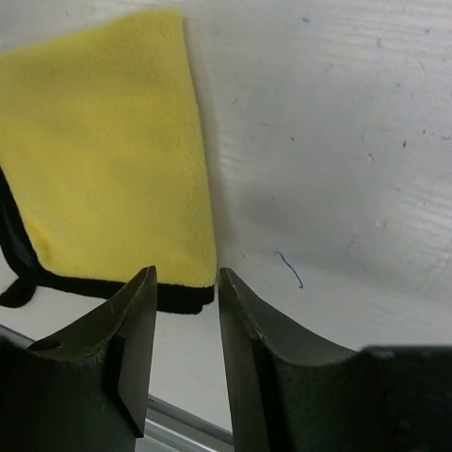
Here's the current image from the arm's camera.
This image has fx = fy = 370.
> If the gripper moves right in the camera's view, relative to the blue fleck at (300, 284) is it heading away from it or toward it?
toward it
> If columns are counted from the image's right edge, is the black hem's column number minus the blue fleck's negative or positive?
positive
